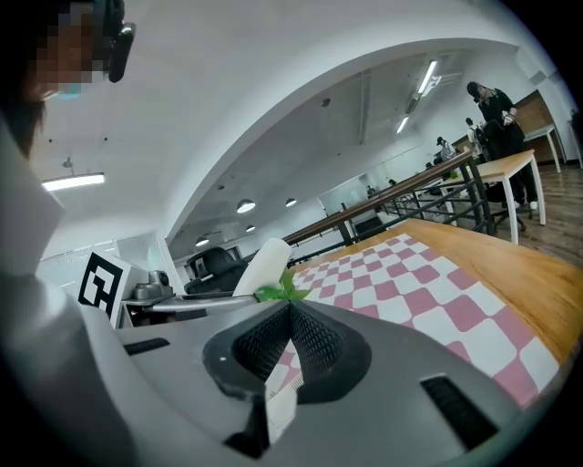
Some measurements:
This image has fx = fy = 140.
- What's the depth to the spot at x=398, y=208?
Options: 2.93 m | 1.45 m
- 2.93 m
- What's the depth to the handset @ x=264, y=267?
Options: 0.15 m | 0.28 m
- 0.15 m
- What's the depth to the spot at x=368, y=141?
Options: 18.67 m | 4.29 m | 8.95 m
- 4.29 m
